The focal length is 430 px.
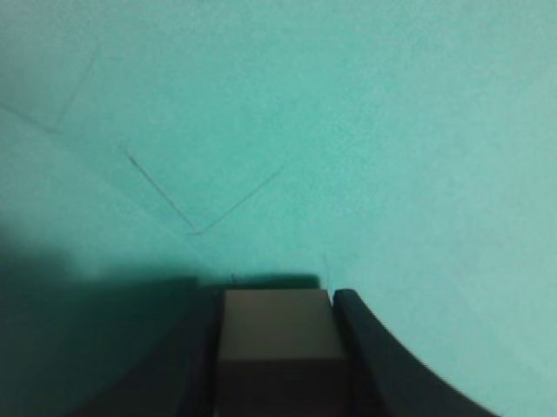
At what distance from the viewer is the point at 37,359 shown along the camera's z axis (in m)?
0.127

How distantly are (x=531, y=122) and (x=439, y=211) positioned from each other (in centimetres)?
3.8

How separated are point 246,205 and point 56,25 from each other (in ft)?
0.228

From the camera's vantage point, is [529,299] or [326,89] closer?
[326,89]

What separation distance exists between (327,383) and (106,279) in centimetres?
7.1

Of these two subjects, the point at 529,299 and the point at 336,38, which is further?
the point at 529,299

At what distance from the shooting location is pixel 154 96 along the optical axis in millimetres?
118

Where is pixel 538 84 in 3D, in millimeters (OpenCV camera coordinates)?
(77, -32, 128)

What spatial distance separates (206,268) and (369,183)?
5.5 cm

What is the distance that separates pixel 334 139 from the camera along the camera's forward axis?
12.5cm

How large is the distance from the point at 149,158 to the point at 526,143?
11.3 cm

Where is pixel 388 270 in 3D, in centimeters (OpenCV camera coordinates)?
(3.4, 2.5, 13.5)

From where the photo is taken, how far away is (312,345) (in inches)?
3.73

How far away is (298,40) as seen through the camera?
0.118 m

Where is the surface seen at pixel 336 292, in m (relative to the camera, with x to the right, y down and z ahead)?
(0.015, 0.026, 0.113)

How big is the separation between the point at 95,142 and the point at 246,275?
0.057 metres

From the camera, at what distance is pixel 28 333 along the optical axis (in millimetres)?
125

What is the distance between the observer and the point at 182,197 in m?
0.123

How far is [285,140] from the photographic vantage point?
124 mm

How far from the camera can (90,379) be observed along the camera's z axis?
0.424ft
